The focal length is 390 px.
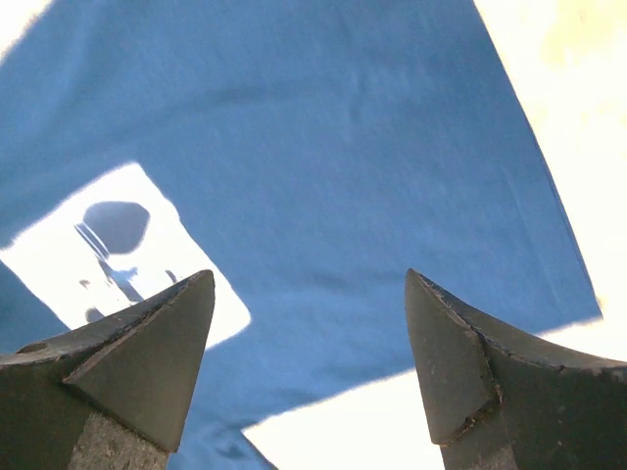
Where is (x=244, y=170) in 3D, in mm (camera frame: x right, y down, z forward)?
(-59, -48, 298)

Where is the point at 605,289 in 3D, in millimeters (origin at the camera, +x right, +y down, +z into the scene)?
(228, 45, 305)

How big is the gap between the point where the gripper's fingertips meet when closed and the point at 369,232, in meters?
0.17

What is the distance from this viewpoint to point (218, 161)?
297 millimetres

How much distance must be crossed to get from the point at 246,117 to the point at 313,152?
5.5cm

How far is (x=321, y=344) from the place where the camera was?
36.1cm

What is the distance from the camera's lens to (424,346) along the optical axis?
0.388ft

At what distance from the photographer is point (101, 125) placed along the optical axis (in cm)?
29.8

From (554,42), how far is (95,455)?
0.990 ft

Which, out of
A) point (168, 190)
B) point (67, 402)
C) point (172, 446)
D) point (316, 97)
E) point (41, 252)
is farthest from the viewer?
point (41, 252)

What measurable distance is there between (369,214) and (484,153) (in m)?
0.09

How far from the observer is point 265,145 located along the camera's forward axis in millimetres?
288

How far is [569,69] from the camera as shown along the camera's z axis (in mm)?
245

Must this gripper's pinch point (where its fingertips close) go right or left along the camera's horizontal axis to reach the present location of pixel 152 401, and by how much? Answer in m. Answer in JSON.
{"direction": "left", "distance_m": 0.037}

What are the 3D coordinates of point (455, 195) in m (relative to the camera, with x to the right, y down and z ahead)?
(0.100, -0.028, 0.288)

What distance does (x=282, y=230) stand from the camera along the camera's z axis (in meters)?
0.32

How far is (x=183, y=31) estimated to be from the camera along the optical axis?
0.26 meters

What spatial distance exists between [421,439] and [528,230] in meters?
0.25

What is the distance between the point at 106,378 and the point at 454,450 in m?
0.08

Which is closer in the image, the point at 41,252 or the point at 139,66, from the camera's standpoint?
the point at 139,66

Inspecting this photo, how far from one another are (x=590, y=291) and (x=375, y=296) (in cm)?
17.1

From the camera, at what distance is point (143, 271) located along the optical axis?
0.35m

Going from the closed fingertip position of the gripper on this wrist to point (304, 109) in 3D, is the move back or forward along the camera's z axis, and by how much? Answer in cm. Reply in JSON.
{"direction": "forward", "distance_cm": 12.5}

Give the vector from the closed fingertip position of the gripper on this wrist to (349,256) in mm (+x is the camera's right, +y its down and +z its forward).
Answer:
(28, 1, 170)

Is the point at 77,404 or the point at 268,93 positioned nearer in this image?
the point at 77,404

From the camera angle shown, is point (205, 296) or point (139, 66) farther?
point (139, 66)

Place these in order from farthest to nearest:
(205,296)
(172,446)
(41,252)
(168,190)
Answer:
1. (41,252)
2. (168,190)
3. (205,296)
4. (172,446)
